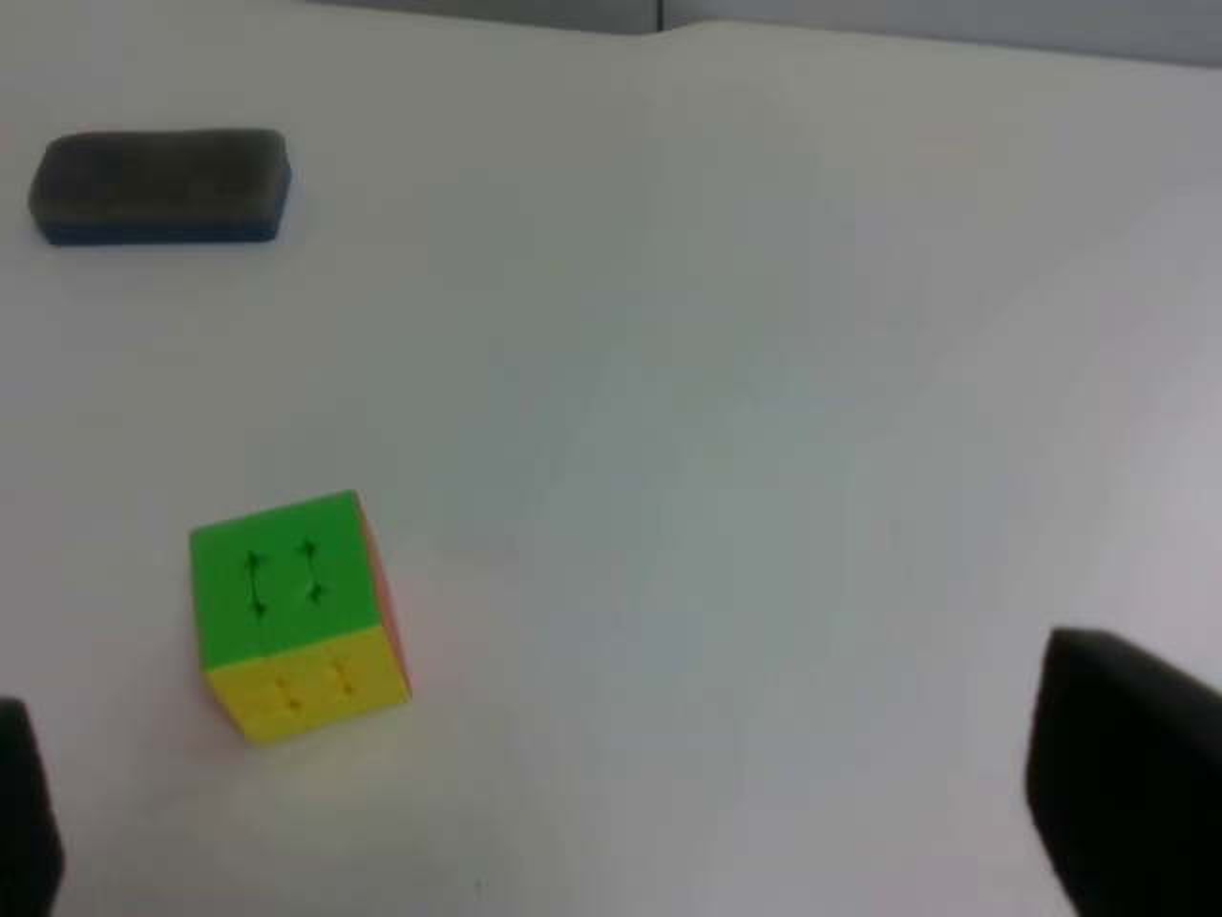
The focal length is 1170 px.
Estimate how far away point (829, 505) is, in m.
0.443
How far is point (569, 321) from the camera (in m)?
0.503
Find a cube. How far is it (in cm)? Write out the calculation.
Location: (296, 612)
Edges: (265, 513), (318, 724)
Size in pixels = √((318 - 265)² + (724 - 513)²) = 218 px
Actual size ≈ 7.1 cm
Depth = focal length × actual size / size in pixels = 1170 × 7.1 / 218 = 38.1 cm
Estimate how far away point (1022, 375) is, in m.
0.480
